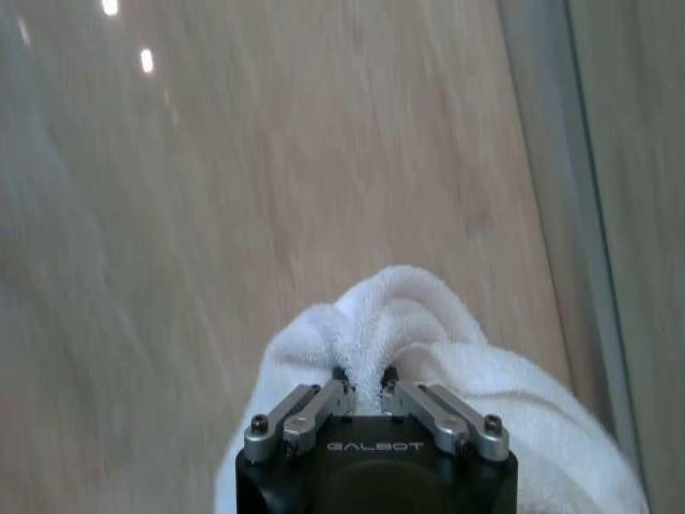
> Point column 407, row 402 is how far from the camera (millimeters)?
Approx. 171 millimeters.
